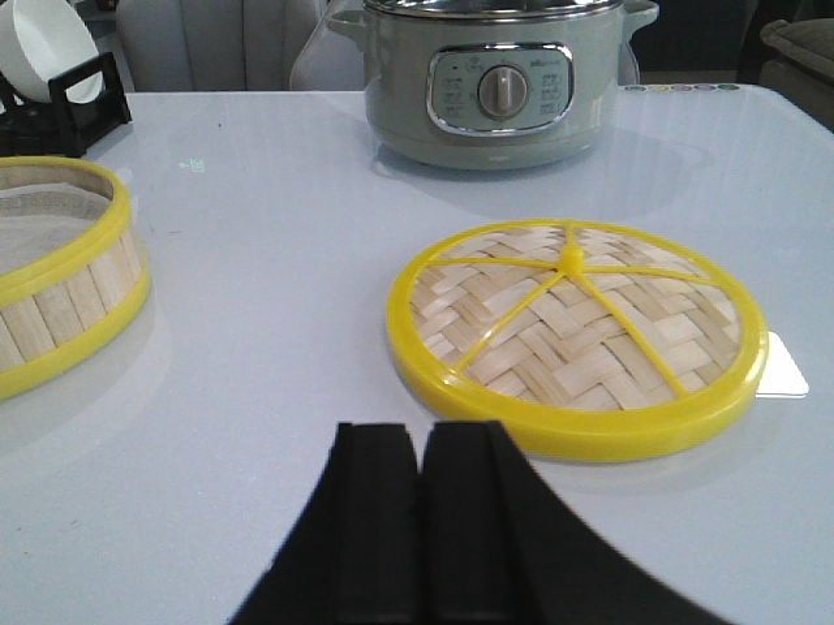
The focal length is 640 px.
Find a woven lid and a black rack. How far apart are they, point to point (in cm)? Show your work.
Woven lid: pixel (597, 337), depth ≈ 33.5 cm
Black rack: pixel (59, 126), depth ≈ 65.7 cm
Offset in the image plane ≈ 49.4 cm
Depth offset = 65.7 - 33.5 = 32.2 cm
Straight-line distance = √(offset in the image plane² + depth offset²) = √(49.4² + 32.2²) = 59.0 cm
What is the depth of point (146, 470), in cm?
31.4
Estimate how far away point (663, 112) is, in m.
0.739
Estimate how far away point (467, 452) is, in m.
0.104
